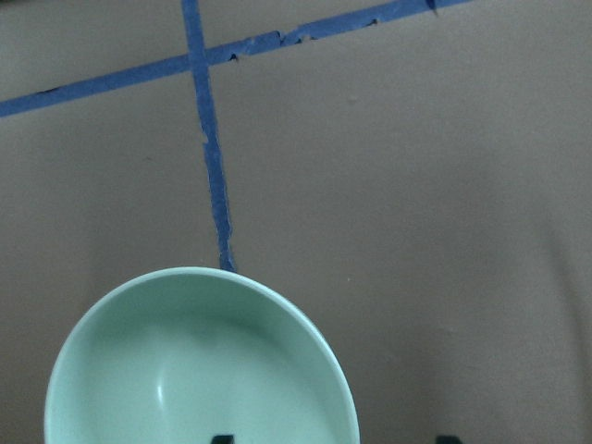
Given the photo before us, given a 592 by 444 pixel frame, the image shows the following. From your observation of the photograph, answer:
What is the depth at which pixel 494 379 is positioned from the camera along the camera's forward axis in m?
0.207

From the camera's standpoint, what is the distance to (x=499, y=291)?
20.8 cm

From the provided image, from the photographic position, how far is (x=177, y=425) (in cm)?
22.2

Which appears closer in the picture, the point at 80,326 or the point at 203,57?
the point at 80,326

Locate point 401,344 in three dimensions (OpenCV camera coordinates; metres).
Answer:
(0.053, 0.062, 0.215)

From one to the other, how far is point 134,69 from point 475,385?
0.818ft

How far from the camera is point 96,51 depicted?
0.251m

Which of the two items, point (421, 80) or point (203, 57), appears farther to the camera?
point (203, 57)

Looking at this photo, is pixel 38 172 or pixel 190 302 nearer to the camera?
pixel 190 302

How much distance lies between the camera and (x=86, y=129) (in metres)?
0.251

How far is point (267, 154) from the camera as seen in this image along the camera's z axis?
0.231m

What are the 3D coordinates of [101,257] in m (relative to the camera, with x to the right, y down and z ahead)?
(-0.113, 0.021, 0.246)

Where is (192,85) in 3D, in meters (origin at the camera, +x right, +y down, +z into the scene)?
(-0.059, -0.076, 0.240)

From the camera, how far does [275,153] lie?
231 mm

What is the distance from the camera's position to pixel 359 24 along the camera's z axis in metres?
0.225

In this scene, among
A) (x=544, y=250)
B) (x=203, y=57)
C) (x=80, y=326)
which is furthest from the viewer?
(x=203, y=57)

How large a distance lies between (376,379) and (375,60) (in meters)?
0.164

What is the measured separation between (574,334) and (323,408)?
0.407 feet

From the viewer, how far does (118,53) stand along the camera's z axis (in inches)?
9.80

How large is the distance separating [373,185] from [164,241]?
0.391 feet

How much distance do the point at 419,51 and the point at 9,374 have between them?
29.6 centimetres

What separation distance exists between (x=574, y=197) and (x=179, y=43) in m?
0.222

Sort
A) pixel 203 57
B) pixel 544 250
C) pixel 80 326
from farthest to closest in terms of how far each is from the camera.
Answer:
pixel 203 57 → pixel 544 250 → pixel 80 326
